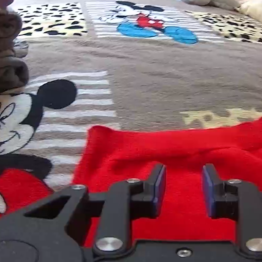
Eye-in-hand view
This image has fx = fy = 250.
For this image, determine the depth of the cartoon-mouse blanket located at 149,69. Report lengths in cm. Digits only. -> 38.2
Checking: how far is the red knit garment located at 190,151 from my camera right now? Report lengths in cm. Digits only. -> 24.3
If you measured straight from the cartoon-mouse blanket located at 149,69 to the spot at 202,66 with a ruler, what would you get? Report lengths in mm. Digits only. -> 102
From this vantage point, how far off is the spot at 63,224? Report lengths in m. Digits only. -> 0.073
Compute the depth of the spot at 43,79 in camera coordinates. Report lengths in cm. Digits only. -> 33.6
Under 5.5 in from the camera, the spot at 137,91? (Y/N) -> N
